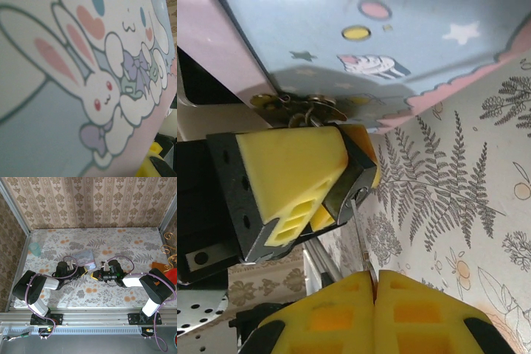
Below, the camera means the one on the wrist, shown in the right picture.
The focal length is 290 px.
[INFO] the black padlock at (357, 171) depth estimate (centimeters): 10.5
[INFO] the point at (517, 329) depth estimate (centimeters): 13.7
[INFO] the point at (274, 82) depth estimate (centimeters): 9.9
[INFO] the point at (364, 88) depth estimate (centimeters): 10.1
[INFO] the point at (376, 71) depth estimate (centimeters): 8.6
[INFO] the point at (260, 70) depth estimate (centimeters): 8.8
